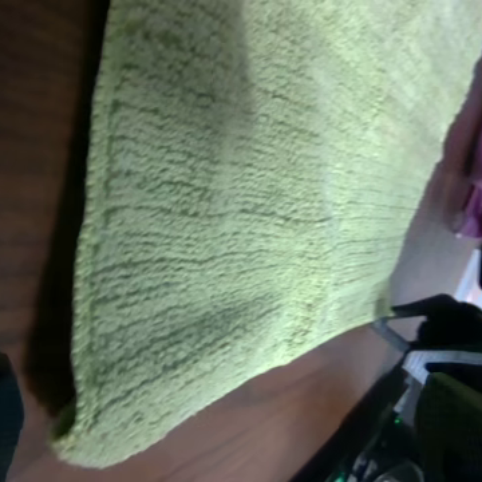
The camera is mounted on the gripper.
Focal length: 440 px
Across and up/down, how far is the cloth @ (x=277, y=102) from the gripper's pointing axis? Right: 0.021 m; up: 0.051 m
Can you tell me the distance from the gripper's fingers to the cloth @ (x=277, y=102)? Around 0.091 m
